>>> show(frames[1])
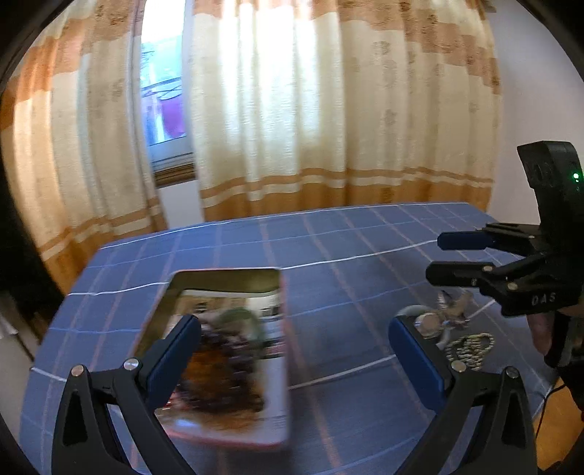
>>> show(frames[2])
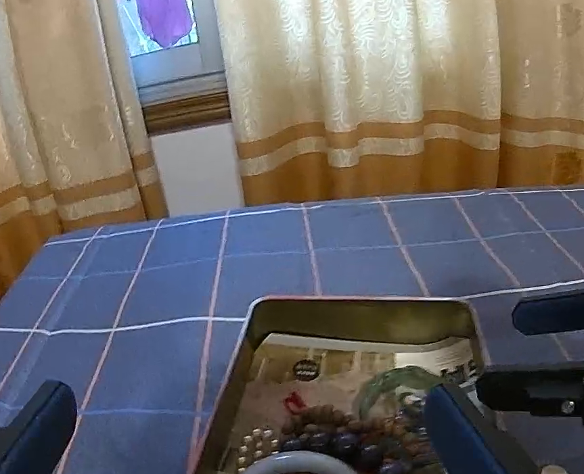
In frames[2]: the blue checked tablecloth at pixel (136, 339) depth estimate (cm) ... 31.6
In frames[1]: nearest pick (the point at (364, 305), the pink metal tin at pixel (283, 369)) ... pink metal tin at pixel (283, 369)
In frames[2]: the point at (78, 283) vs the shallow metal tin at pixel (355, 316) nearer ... shallow metal tin at pixel (355, 316)
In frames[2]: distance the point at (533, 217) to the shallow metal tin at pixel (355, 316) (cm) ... 30.3
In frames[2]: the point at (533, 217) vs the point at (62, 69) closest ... point at (533, 217)
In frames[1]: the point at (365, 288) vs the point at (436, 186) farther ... point at (436, 186)
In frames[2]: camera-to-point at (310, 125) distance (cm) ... 81.2
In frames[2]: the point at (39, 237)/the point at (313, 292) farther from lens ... point at (39, 237)
